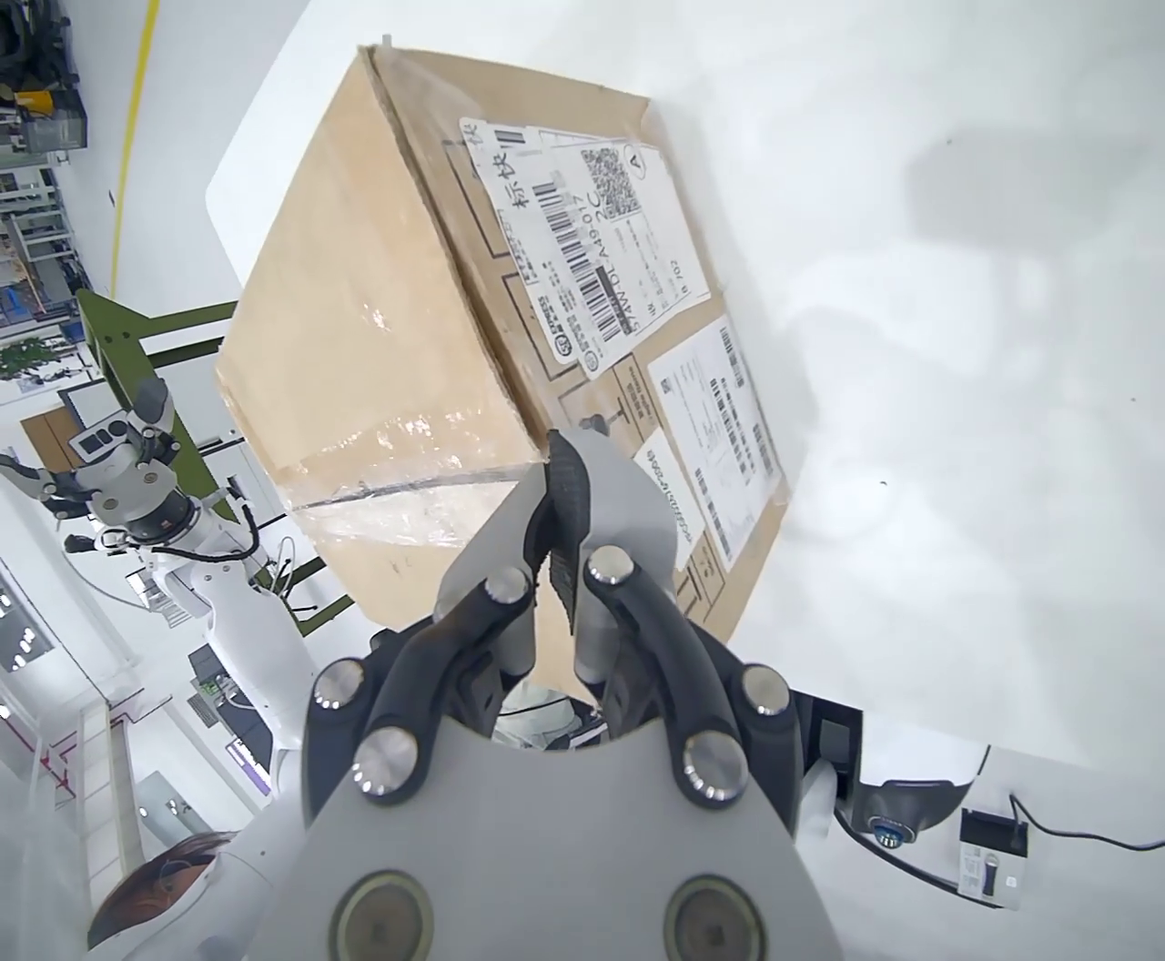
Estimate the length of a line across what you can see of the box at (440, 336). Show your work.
Real size ≈ 27.8 cm
Opposite edges: (231, 329), (736, 348)
Size in pixels = √((736 − 231)² + (348 − 329)²) = 505 px
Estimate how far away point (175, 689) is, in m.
4.547
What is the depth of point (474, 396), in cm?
13.4
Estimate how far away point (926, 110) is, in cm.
15.0
